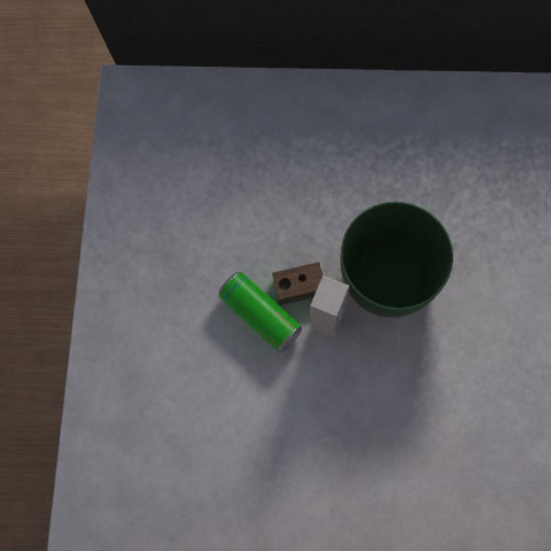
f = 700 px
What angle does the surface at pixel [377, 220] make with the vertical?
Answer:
6 degrees
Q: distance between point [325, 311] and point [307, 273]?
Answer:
6 in
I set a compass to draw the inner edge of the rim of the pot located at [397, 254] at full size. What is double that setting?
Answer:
6 in
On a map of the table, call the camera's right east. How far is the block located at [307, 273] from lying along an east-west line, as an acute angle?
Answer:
13 degrees
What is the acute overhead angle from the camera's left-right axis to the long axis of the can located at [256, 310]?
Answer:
44 degrees
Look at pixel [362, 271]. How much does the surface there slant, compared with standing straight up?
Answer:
90 degrees
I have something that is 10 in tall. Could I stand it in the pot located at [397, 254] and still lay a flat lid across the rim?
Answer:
no
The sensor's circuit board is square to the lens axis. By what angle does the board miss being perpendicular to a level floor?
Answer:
74 degrees
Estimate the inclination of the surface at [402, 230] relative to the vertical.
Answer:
12 degrees
